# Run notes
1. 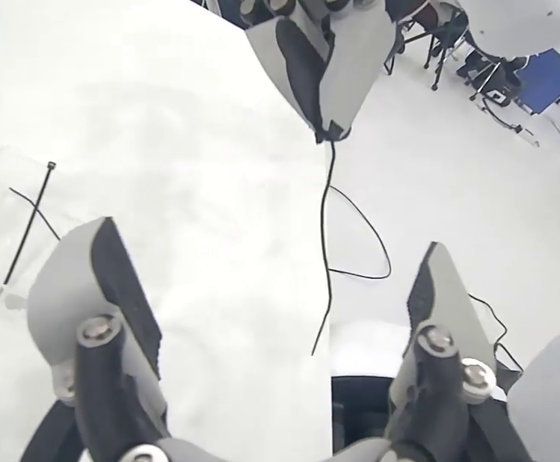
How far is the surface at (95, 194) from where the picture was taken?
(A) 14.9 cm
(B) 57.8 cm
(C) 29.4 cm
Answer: (C) 29.4 cm
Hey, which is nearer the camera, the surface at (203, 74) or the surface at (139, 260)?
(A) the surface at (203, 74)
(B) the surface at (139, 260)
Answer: (B) the surface at (139, 260)
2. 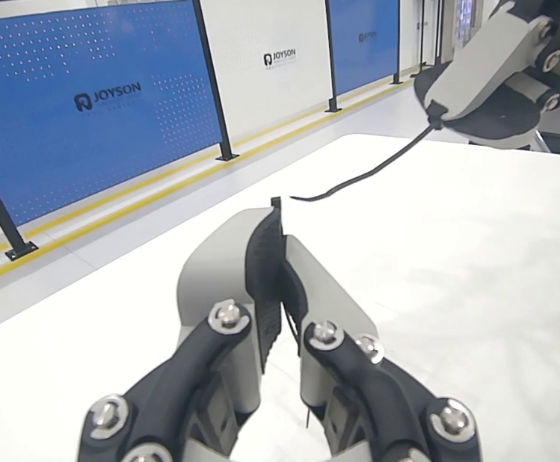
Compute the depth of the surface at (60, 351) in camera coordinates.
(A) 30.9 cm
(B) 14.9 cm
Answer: (A) 30.9 cm
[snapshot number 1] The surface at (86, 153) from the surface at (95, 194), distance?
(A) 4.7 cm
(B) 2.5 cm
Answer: (A) 4.7 cm
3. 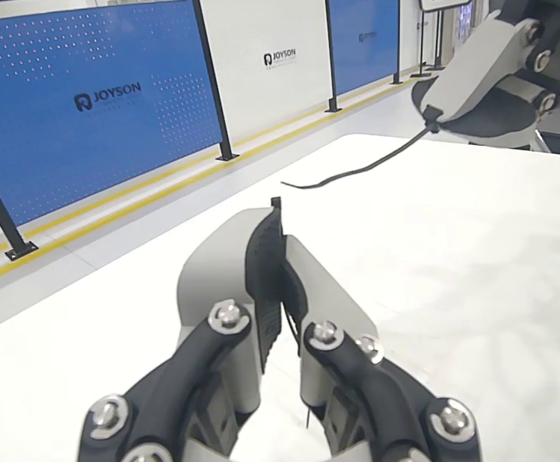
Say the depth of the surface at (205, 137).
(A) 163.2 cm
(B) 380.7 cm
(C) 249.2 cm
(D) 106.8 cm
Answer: (C) 249.2 cm
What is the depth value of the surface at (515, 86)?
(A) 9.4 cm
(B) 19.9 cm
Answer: (B) 19.9 cm
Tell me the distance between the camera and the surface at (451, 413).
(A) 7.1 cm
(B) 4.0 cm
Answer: (A) 7.1 cm
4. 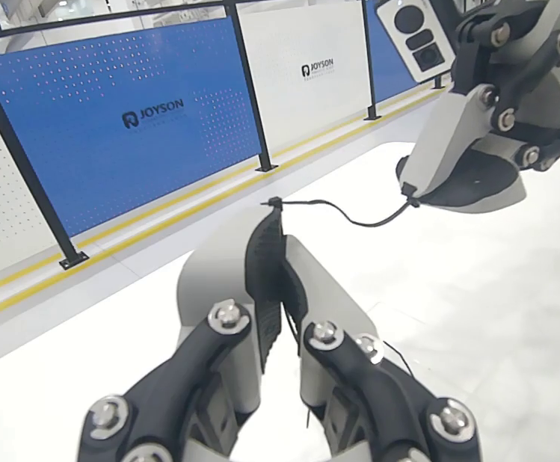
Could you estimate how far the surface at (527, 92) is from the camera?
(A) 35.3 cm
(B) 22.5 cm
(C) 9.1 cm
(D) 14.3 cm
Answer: (D) 14.3 cm
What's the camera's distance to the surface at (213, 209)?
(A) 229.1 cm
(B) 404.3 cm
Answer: (A) 229.1 cm
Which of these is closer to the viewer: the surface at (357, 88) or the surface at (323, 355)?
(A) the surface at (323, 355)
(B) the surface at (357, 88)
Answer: (A) the surface at (323, 355)
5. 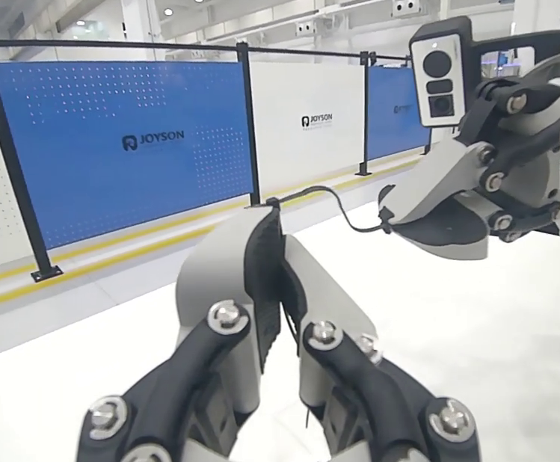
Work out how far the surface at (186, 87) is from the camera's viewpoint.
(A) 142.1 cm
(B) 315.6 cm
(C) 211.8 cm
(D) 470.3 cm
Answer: (C) 211.8 cm
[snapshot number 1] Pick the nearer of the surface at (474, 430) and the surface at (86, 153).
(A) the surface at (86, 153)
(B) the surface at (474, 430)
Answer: (B) the surface at (474, 430)
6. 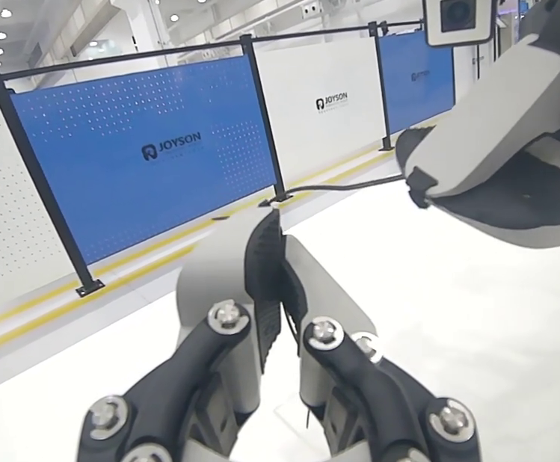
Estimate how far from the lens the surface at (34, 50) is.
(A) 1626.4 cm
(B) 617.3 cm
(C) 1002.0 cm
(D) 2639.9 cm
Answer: (B) 617.3 cm
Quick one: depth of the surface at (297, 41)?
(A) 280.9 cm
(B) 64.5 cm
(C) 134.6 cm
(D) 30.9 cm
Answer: (A) 280.9 cm
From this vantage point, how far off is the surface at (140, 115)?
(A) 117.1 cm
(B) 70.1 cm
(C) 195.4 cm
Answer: (C) 195.4 cm
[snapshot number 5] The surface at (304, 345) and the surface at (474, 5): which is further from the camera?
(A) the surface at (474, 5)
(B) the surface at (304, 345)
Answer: (A) the surface at (474, 5)
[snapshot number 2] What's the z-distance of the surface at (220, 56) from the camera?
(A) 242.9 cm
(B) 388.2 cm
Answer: (A) 242.9 cm
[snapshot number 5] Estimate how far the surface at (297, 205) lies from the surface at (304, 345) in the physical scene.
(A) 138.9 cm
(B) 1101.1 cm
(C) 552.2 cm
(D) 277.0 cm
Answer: (D) 277.0 cm
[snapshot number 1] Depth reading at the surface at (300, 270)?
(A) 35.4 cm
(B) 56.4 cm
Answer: (A) 35.4 cm
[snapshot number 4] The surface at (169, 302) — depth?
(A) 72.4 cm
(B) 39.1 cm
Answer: (B) 39.1 cm
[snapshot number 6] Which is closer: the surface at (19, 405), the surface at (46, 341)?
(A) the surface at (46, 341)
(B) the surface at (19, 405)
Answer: (B) the surface at (19, 405)
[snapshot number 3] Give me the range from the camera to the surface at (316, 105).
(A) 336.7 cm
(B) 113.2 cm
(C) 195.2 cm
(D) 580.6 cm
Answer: (A) 336.7 cm
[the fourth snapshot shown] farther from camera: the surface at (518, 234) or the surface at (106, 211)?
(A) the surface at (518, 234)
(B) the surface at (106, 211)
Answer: (B) the surface at (106, 211)
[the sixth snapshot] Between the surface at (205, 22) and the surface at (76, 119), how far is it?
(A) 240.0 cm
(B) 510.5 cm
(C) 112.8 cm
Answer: (B) 510.5 cm
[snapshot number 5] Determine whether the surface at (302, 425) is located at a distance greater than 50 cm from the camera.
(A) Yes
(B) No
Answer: (B) No
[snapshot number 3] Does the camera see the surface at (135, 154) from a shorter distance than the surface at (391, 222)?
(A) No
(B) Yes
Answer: (A) No
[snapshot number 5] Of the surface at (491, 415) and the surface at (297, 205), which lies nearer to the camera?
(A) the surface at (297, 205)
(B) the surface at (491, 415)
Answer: (B) the surface at (491, 415)
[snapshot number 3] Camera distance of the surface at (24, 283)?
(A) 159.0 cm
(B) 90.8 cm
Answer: (A) 159.0 cm
